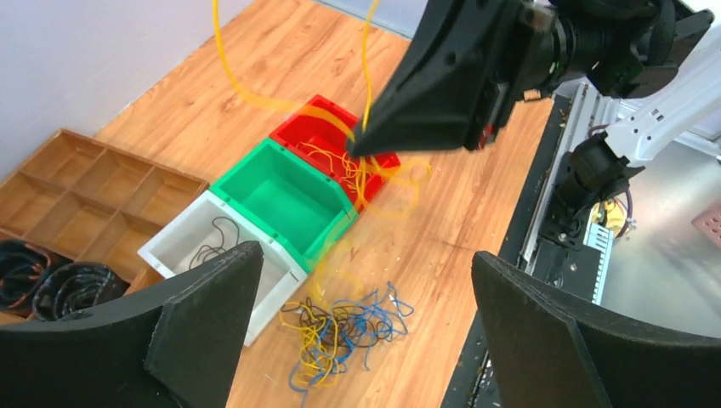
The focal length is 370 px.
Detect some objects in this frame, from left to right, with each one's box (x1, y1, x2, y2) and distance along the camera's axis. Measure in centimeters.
1. wooden compartment tray: [0, 129, 208, 294], 53.9 cm
2. black cable coil: [0, 240, 71, 316], 45.3 cm
3. black cable coil: [32, 262, 129, 321], 45.7 cm
4. white plastic bin: [138, 190, 307, 346], 50.5 cm
5. green plastic bin: [210, 139, 358, 274], 60.0 cm
6. red plastic bin: [270, 95, 400, 205], 62.5 cm
7. yellow string: [280, 302, 339, 387], 50.5 cm
8. black string: [281, 298, 391, 357], 51.4 cm

